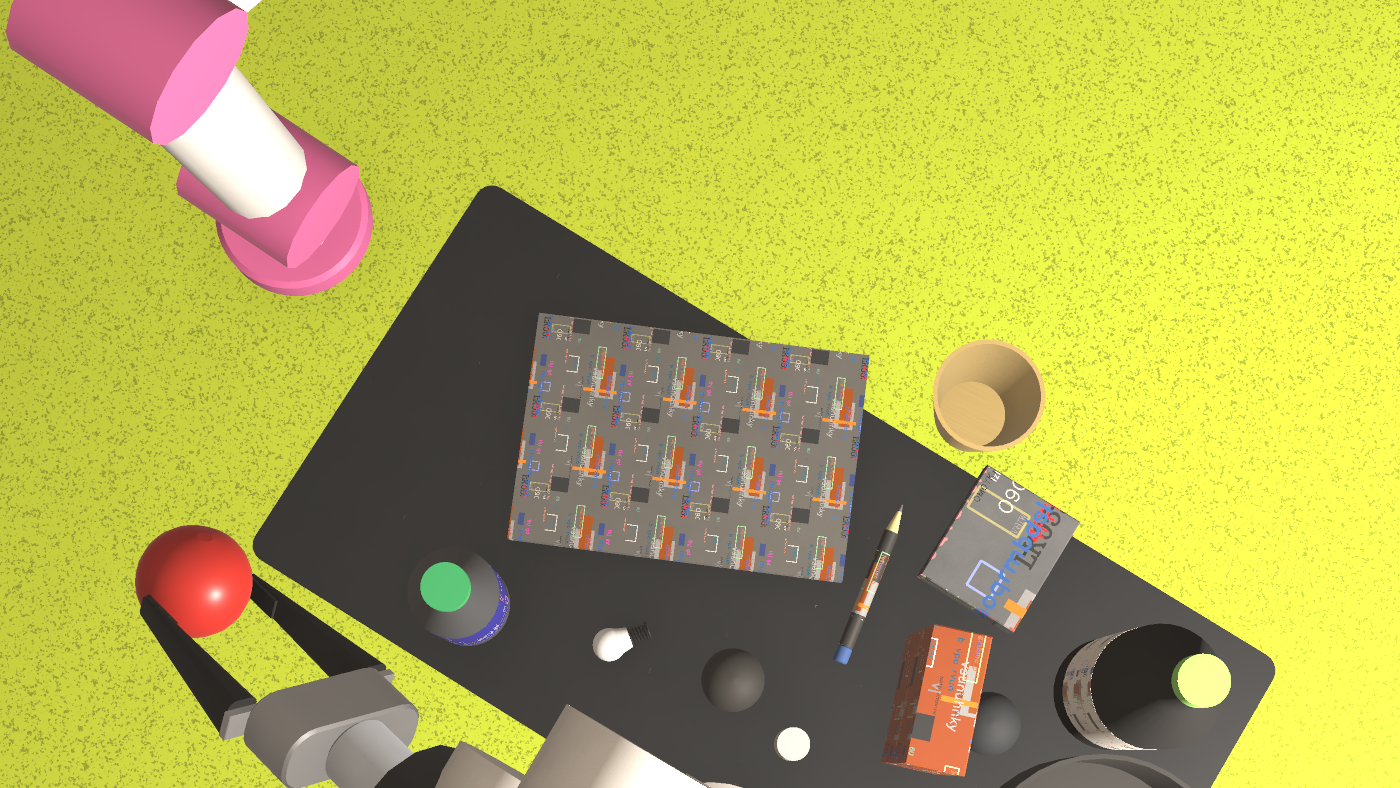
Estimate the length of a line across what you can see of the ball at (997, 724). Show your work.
Physical span ≈ 4.0 cm
Edges: (991, 755), (1003, 695)
Span in the image = √((1003 − 991)² + (755 − 695)²) = 61 px
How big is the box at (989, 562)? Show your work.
Physical span ≈ 9.0 cm
Edges: (964, 605), (1033, 493)
Span in the image = √((1033 − 964)² + (605 − 493)²) = 132 px
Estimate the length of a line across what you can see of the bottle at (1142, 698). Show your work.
Physical span ≈ 7.3 cm
Edges: (1142, 627), (1142, 749)
Span in the image = 749 − 627 = 122 px
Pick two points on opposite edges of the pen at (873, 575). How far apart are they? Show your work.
Physical span ≈ 11.6 cm
Edges: (839, 662), (902, 505)
Span in the image = √((902 − 839)² + (662 − 505)²) = 169 px
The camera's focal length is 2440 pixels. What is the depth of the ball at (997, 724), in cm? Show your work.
Distance = focal length × physical span ÷ span in the image = 2440 × 4.0 ÷ 61 = 160.0 cm
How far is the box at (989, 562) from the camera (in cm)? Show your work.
Distance = focal length × physical span ÷ span in the image = 2440 × 9.0 ÷ 132 = 166.4 cm
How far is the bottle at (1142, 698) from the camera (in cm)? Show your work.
Distance = focal length × physical span ÷ span in the image = 2440 × 7.3 ÷ 122 = 146.0 cm
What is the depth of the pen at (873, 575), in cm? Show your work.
Distance = focal length × physical span ÷ span in the image = 2440 × 11.6 ÷ 169 = 167.5 cm
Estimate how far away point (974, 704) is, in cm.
149.1
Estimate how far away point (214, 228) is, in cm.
170.5
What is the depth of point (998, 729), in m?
1.616
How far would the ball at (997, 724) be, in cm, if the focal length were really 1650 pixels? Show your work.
Distance = focal length × physical span ÷ span in the image = 1650 × 4.0 ÷ 61 = 108.2 cm
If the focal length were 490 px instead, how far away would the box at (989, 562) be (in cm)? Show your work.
Distance = focal length × physical span ÷ span in the image = 490 × 9.0 ÷ 132 = 33.4 cm
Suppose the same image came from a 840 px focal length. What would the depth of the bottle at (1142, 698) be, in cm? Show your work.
Distance = focal length × physical span ÷ span in the image = 840 × 7.3 ÷ 122 = 50.3 cm
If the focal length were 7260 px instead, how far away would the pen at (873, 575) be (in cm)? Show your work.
Distance = focal length × physical span ÷ span in the image = 7260 × 11.6 ÷ 169 = 498.3 cm
